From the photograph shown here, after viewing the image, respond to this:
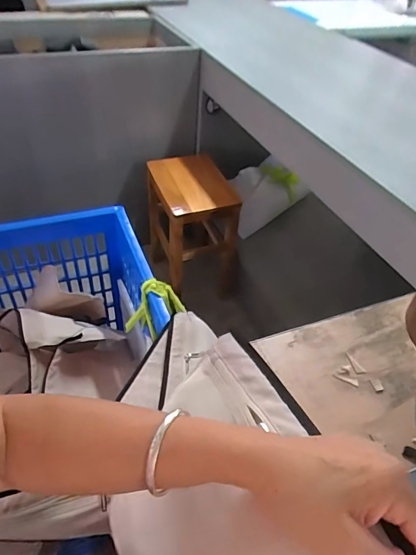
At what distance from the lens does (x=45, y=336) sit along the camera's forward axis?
35.67 inches

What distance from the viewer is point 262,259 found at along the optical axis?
51.43 inches

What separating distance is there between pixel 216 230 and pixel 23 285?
22.59 inches

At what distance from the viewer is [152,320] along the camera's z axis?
2.873 feet

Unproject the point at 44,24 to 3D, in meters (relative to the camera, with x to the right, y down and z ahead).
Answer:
(-0.501, -0.771, 1.226)

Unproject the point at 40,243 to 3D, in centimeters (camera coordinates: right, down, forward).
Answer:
(-41.8, -8.5, 100.1)

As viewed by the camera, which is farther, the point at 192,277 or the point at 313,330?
the point at 192,277

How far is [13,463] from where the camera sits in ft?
0.985

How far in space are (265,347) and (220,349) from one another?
0.165ft

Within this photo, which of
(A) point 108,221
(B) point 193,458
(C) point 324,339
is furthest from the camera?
(A) point 108,221

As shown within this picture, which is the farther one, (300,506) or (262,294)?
(262,294)

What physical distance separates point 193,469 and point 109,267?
0.879 m

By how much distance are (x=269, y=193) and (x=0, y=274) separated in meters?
0.878

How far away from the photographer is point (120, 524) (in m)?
0.442

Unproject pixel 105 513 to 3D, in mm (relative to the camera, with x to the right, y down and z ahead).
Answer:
(-146, 335, 570)

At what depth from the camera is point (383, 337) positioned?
1.525 ft

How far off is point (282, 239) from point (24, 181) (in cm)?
106.5

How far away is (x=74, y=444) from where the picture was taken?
297 mm

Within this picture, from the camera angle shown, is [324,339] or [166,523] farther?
[324,339]

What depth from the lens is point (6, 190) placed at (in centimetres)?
164.1

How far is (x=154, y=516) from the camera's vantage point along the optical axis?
38.9cm

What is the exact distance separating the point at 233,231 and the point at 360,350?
2.800ft

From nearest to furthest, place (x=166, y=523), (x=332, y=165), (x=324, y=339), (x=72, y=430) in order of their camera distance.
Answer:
(x=72, y=430) < (x=166, y=523) < (x=324, y=339) < (x=332, y=165)
